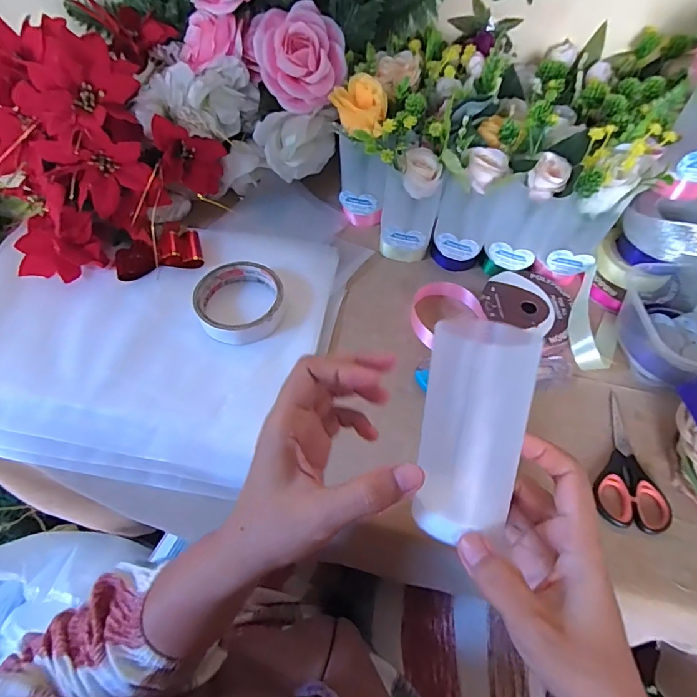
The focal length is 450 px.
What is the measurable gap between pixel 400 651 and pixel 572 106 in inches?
22.33

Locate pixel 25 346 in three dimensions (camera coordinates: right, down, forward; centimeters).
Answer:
(-31.6, -0.4, 42.7)

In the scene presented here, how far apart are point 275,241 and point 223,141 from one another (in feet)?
0.420

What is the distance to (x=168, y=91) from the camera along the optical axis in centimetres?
46.8

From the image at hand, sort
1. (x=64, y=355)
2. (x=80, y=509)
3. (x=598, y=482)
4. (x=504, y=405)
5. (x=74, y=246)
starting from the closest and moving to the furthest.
(x=504, y=405)
(x=598, y=482)
(x=64, y=355)
(x=74, y=246)
(x=80, y=509)

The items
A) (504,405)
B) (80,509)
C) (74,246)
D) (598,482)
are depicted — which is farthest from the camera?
(80,509)

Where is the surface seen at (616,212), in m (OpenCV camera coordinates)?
(0.245, -0.127, 0.415)

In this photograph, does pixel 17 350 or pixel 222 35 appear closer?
pixel 17 350

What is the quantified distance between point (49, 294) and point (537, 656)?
513 mm

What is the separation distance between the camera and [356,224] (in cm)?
54.2

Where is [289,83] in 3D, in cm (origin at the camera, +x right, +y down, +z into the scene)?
(-6.2, -27.6, 45.5)

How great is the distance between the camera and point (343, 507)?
8.56 inches

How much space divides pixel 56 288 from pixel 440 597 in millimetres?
498

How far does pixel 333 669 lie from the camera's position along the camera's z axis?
0.350 m

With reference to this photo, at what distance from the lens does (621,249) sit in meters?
0.473

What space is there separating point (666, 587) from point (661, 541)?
0.031 metres

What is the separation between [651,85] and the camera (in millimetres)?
442

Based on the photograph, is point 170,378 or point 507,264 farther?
point 507,264

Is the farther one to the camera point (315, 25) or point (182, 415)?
point (315, 25)

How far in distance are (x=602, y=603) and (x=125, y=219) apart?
530mm

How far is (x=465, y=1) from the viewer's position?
0.479m

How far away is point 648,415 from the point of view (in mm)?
405

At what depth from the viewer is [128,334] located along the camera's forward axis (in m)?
0.436
